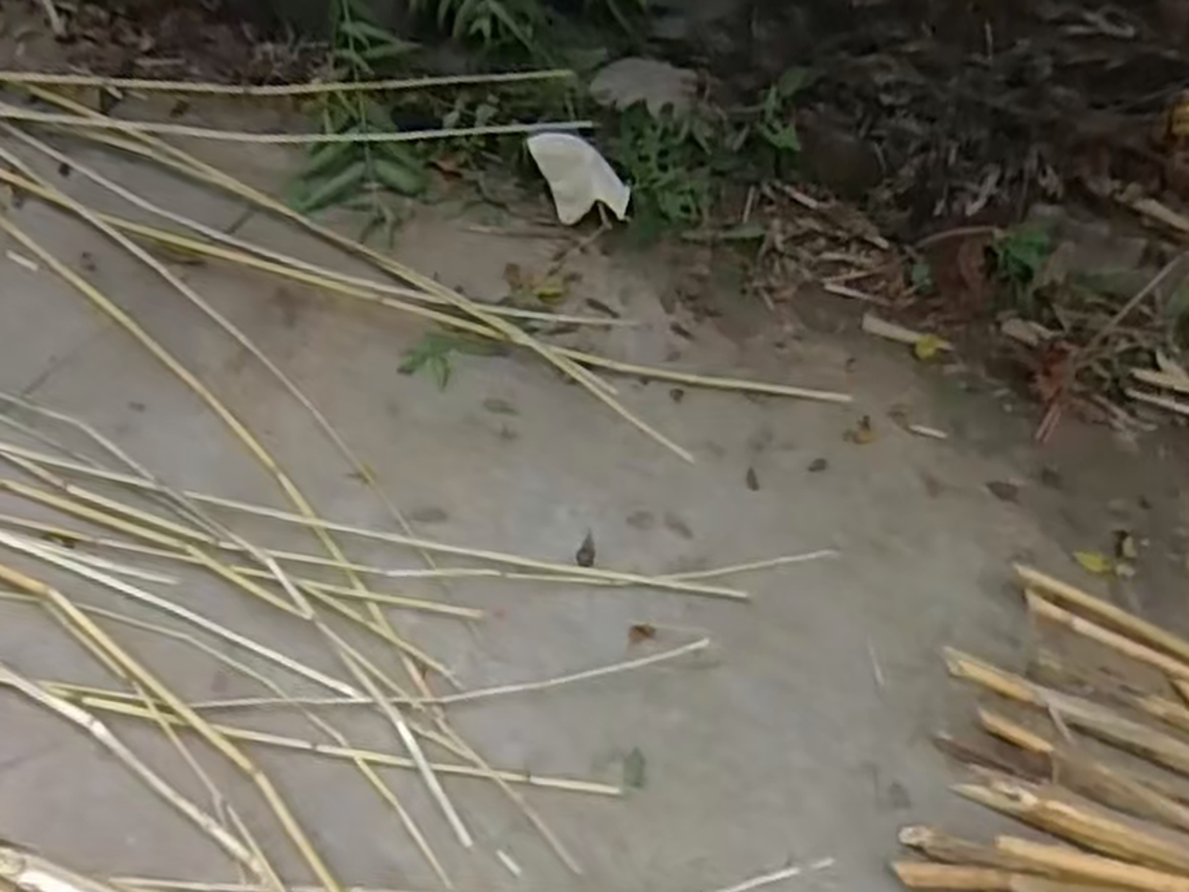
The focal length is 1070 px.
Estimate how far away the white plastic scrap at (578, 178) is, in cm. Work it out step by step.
Edge pixels: (527, 138), (624, 218)
Physical size ~ 16.3 cm
Size in the image = sqrt((624 - 527)**2 + (218 - 138)**2) = 126 px
Depth = focal length * physical size / size in the image = 1070 * 16.3 / 126 = 138.4 cm
